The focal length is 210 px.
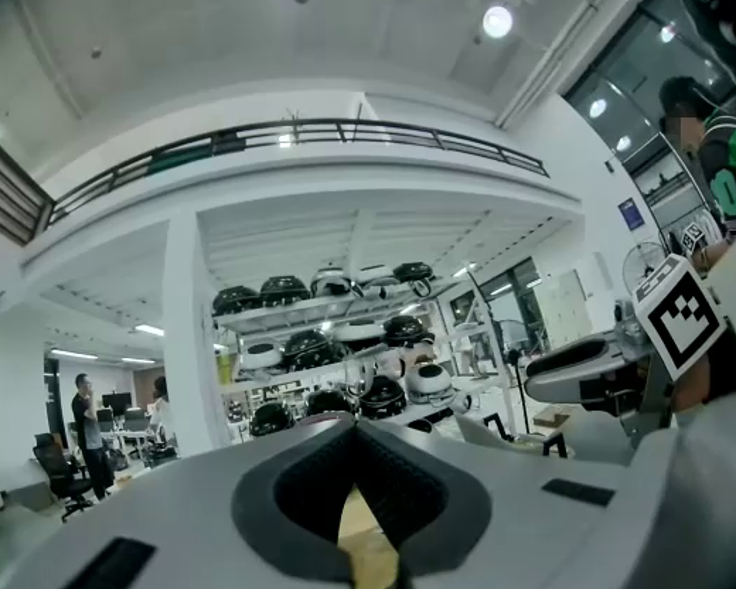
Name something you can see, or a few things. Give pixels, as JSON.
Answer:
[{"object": "table", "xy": [365, 538]}]

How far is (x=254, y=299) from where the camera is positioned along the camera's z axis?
1.28 meters

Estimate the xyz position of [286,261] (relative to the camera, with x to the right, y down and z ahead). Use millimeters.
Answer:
(-1048, -445, 2657)

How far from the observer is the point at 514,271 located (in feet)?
15.77

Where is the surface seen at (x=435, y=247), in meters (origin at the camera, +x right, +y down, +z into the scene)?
(1.118, -0.796, 3.504)

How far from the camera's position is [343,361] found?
1223 mm

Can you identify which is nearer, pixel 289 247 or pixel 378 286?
pixel 378 286

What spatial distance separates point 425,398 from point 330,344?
742 mm

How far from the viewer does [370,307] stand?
1937 mm

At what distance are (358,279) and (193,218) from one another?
4.092 feet

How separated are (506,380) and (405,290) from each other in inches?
42.10

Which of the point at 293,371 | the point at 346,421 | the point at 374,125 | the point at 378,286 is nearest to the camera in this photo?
the point at 346,421

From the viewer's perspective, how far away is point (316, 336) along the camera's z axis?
130.6 cm

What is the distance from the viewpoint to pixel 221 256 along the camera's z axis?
213.4 cm

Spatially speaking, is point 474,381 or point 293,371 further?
point 474,381

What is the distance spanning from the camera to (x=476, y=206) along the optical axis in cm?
215.3

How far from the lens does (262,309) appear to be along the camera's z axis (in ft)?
3.95

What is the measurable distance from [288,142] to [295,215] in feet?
2.60
